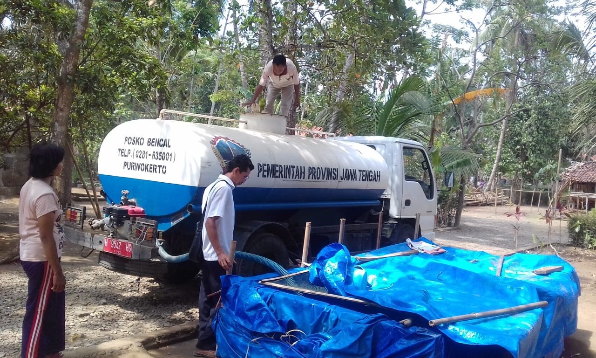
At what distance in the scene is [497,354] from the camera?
3227 millimetres

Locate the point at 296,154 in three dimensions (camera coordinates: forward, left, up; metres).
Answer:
(6.04, 0.02, 0.30)

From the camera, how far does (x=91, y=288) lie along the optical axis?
6.11m

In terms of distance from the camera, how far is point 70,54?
269 inches

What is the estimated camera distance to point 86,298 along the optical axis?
5.71 metres

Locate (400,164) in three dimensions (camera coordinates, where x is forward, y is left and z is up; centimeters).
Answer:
(750, -158, 23)

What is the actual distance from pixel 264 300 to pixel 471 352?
1556 millimetres

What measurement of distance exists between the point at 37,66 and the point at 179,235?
13.4 feet

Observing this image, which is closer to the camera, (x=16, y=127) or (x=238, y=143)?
(x=238, y=143)

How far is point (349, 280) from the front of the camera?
3.92 metres

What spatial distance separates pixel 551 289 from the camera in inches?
166

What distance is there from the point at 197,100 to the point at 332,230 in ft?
62.2

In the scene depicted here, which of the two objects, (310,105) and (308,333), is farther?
(310,105)

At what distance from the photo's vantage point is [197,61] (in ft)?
65.0

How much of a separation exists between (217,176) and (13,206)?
34.1 ft

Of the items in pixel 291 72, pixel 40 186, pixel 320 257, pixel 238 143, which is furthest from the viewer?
pixel 291 72

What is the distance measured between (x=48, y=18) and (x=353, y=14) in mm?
4852

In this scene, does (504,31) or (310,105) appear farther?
(504,31)

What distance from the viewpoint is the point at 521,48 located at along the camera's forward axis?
79.8ft

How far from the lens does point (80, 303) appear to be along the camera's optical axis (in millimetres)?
5520

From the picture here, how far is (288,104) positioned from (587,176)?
22.8 m

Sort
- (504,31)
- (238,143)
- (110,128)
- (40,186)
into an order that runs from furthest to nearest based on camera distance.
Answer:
1. (504,31)
2. (110,128)
3. (238,143)
4. (40,186)

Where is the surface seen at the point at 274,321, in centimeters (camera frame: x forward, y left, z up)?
(372, 18, -108)
